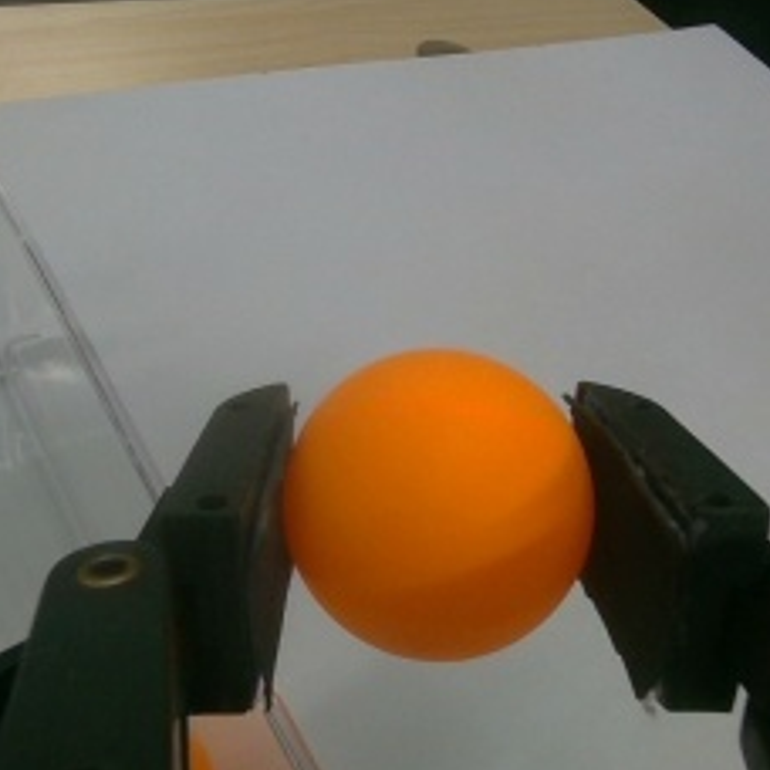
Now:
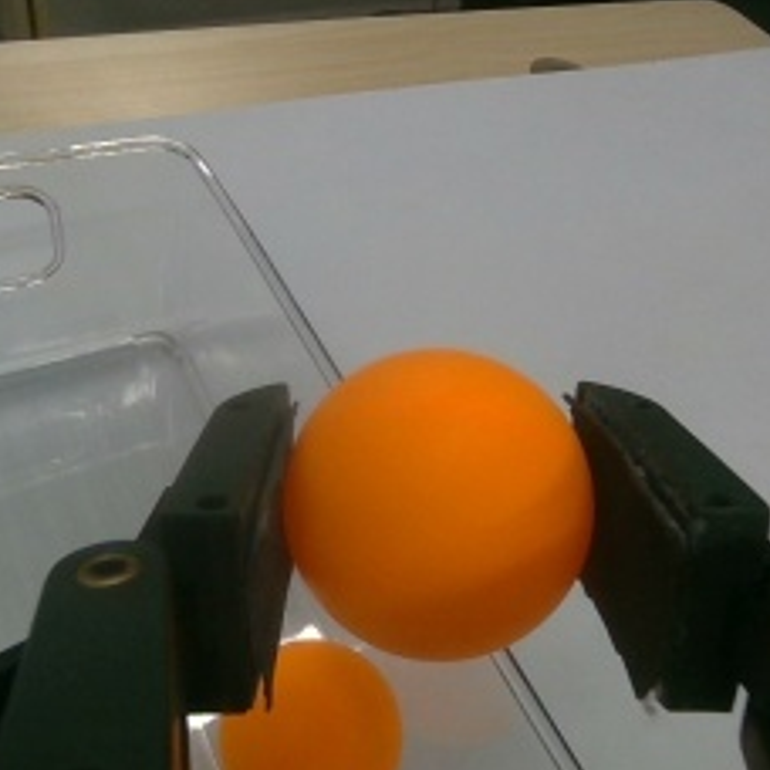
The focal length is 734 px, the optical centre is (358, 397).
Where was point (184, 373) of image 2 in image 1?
[7, 394]
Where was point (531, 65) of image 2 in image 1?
[418, 48]
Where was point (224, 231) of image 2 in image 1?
[13, 244]
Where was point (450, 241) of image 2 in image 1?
[318, 238]
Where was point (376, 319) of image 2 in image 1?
[232, 326]
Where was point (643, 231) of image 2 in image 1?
[523, 223]
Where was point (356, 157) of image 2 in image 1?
[218, 147]
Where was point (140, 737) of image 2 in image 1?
on the gripper
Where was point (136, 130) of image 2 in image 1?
out of view
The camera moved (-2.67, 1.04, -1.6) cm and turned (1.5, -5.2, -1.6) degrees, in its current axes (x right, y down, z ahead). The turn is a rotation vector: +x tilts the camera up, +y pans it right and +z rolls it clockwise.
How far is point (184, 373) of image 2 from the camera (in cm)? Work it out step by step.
Match in image 1: (7, 394)
Lens distortion: small
Corrected for the turn = (7, 394) rotated by (-1.5, 5.2, 1.6) degrees = (86, 404)
Parallax in x = 86 - 184 = -98 px
Pixels from centre = 86 - 358 = -272 px
Depth = (focal length × move right - pixels from centre × move ahead) / parallax = (734 × (-2.67) - (-272) × (-1.6)) / (-98) = (-1959.78 - 435.2) / (-98) = -2394.98 / (-98) = 24.4 cm
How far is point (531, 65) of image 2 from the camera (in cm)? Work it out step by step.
Match in image 1: (418, 48)
Lens distortion: small
Corrected for the turn = (418, 48) rotated by (-1.5, 5.2, 1.6) degrees = (494, 70)
Parallax in x = 494 - 531 = -37 px
Pixels from centre = 494 - 358 = 136 px
Depth = (focal length × move right - pixels from centre × move ahead) / parallax = (734 × (-2.67) - 136 × (-1.6)) / (-37) = (-1959.78 - (-217.6)) / (-37) = -1742.18 / (-37) = 47.1 cm
